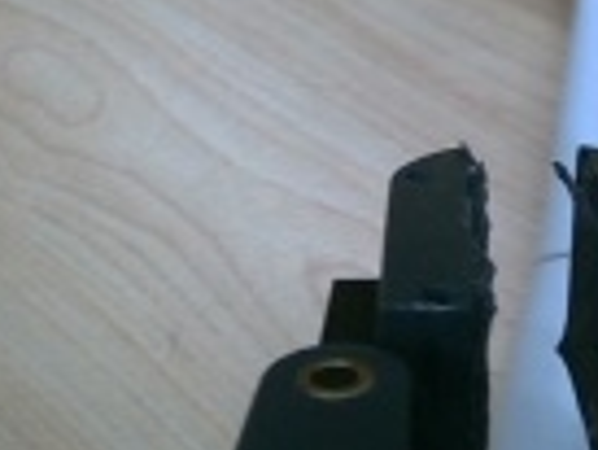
point (150,168) range from camera - 18 cm
nearer of point (547,439) and the toothbrush at pixel (587,80) - point (547,439)
measured depth of point (390,32) - 18 cm
point (473,24) z-depth - 18 cm
point (93,259) camera distance - 18 cm
camera-to-point (24,98) distance - 19 cm
